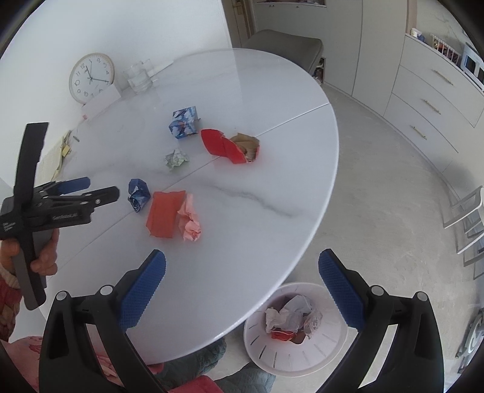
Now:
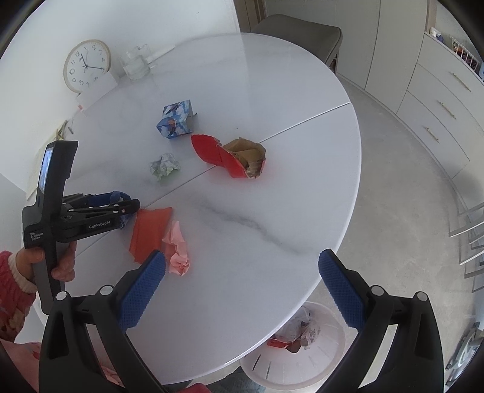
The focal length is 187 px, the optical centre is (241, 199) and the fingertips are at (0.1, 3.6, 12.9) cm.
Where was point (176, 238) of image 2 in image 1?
[190, 209]
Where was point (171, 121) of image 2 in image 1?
[181, 122]
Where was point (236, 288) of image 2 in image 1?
[241, 248]
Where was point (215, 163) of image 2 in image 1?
[219, 154]
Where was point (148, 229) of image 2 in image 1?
[163, 207]
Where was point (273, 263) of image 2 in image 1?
[271, 225]
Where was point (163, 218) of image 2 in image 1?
[177, 199]
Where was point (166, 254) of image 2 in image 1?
[180, 226]
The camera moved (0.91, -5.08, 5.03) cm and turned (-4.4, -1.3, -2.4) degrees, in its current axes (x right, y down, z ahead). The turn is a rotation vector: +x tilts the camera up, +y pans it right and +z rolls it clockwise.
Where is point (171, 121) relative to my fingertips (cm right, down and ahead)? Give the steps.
Same point in image 1: (181, 122)
Lens distortion: noticeable, but triangulation still works here
Corrected for the turn = (181, 122) rotated by (4.4, 1.3, 2.4) degrees = (187, 103)
Shift in y = 103 - 121 = -18 px
Pixels from centre = 103 - 199 = -96 px
Depth = (focal length · move down - pixels from centre · move ahead) / shift = (187 · (-5.08) - (-96) · 5.03) / (-18) = (-949.96 - (-482.88)) / (-18) = -467.08 / (-18) = 25.9 cm
Right of the camera ≈ -10.9 cm
Down from the camera ≈ -12.2 cm
From the fingertips = (right, down, depth) - fingertips = (-10.9, -12.2, 25.9) - (0.1, 3.6, 12.9) = (-11.0, -15.8, 13.0) cm
If I closed now, would that point be between the fingertips? no
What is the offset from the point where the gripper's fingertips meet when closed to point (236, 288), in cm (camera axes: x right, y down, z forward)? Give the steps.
Same point in image 1: (241, 248)
Lens distortion: too large to triangulate
Estimated depth ≈ 18.4 cm
Right of the camera ≈ -0.6 cm
Down from the camera ≈ 9.6 cm
From the fingertips = (right, down, depth) - fingertips = (-0.6, 9.6, 18.4) - (0.1, 3.6, 12.9) = (-0.7, 6.0, 5.5) cm
If I closed now, would that point be between the fingertips? no
